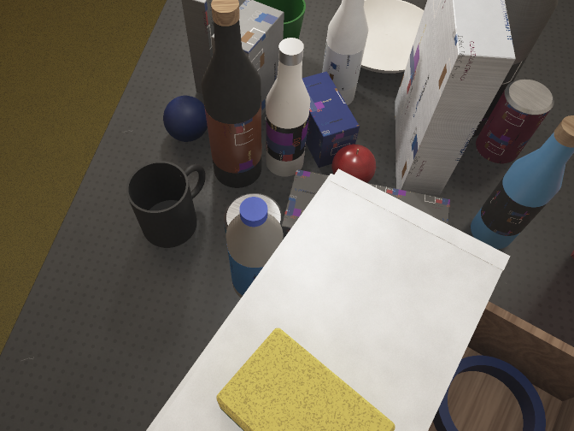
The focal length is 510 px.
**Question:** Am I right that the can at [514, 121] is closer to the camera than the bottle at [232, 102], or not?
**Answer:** no

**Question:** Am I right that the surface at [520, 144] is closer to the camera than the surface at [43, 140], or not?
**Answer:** yes

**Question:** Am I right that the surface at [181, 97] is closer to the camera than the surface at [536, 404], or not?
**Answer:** no

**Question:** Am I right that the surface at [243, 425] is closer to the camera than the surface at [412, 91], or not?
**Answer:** yes

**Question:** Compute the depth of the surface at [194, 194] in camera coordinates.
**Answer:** 0.740 m

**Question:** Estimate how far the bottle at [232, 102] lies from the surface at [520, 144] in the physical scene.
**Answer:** 0.443 m

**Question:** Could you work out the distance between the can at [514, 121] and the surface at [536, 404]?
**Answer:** 0.412 m

